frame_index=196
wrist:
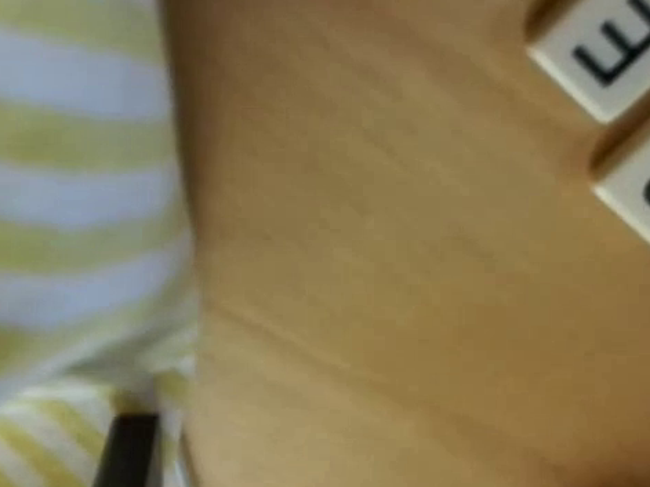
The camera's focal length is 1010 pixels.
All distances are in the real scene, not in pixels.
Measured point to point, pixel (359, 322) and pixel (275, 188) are 3cm apart.
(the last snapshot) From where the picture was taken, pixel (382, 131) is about 15cm away.
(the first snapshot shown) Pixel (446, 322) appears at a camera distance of 17cm.
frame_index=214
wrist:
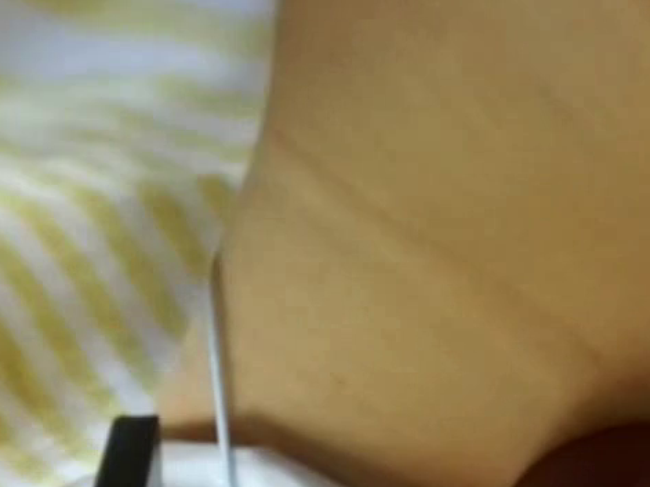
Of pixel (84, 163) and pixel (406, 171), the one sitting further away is pixel (406, 171).
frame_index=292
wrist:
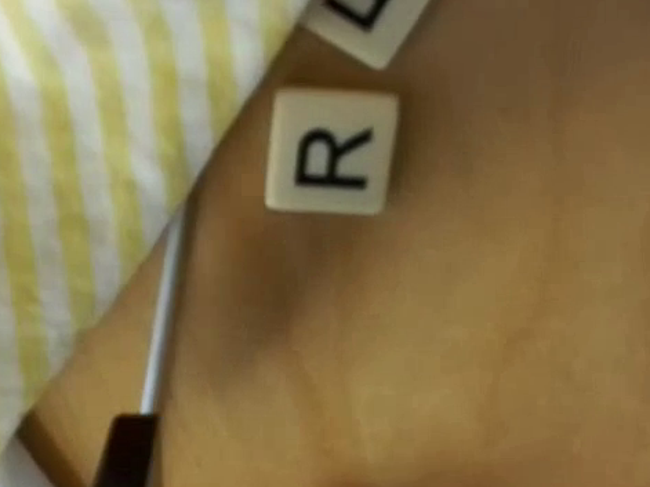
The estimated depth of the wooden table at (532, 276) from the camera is 17cm.
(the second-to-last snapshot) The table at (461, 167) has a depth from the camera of 17cm.
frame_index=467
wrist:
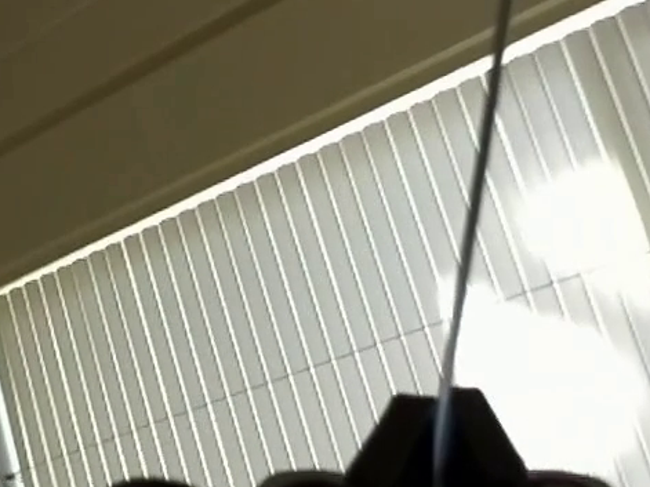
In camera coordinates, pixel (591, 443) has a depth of 76cm.
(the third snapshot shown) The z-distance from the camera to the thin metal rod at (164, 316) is 17cm.
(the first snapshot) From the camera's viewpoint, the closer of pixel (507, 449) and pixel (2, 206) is pixel (2, 206).
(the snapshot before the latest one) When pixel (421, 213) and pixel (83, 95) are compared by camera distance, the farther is pixel (421, 213).
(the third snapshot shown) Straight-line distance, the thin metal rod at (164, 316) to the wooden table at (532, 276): 6cm.
